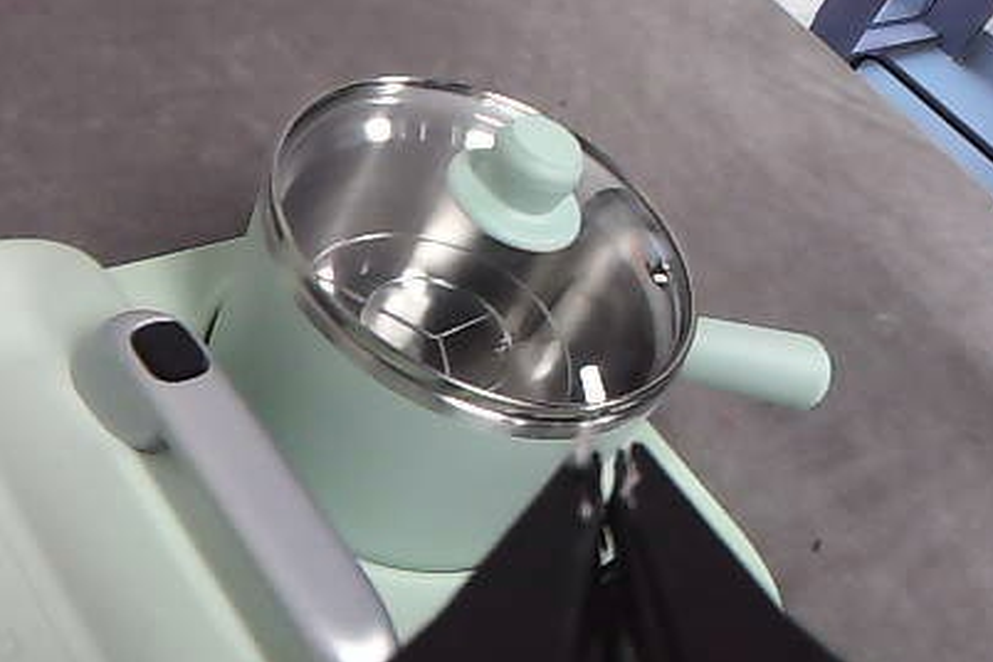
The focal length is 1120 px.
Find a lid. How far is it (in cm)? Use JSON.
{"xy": [477, 255], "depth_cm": 37.8}
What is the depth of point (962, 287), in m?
0.822
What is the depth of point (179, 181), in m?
0.544
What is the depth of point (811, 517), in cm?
57.6
